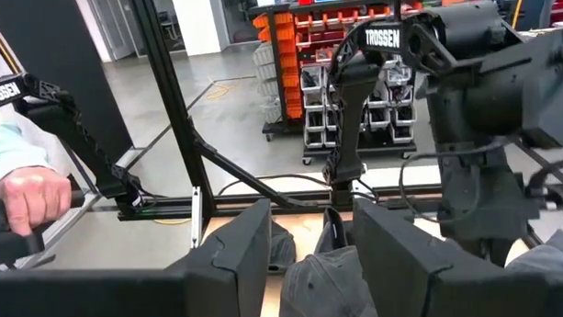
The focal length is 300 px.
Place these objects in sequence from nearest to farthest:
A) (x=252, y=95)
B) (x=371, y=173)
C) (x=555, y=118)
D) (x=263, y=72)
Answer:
1. (x=555, y=118)
2. (x=371, y=173)
3. (x=263, y=72)
4. (x=252, y=95)

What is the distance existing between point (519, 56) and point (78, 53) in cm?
336.6

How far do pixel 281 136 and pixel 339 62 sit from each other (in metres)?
2.54

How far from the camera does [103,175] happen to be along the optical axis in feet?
2.45

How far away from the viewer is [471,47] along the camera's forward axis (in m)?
0.26

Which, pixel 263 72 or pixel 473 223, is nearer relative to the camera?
pixel 473 223

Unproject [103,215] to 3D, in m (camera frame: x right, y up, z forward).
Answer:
(-1.460, -0.467, 2.396)

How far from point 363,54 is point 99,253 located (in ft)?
7.28

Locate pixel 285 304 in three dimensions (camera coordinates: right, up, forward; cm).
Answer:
(0.6, -25.7, 51.7)

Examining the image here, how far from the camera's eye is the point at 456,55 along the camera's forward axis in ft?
0.87

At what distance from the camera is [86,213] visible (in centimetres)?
244.7

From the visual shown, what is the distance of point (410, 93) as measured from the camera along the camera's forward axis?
2.27m

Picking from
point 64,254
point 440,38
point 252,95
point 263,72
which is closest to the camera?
point 440,38

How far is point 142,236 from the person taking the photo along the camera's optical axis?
6.887ft

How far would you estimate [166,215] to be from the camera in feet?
2.80

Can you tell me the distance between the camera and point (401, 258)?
0.07 meters

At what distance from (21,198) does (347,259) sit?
48.9 centimetres

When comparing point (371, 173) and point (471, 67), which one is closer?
point (471, 67)

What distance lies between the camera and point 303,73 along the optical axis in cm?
243.5

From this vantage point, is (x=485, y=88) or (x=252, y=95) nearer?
(x=485, y=88)

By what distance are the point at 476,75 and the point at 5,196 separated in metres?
0.51

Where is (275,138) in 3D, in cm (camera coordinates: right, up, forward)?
(-6.7, 20.6, 304.0)

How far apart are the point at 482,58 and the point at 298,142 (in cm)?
262.9
